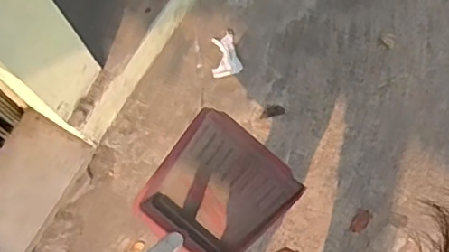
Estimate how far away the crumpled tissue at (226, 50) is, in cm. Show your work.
Opposite edges: (229, 28), (229, 76)
Physical size ≈ 14.2 cm
Size in the image = 76 − 28 = 48 px
Focal length ≈ 550 px
Distance from the camera = focal length × physical size / size in the image = 550 × 14.2 / 48 = 162.7 cm
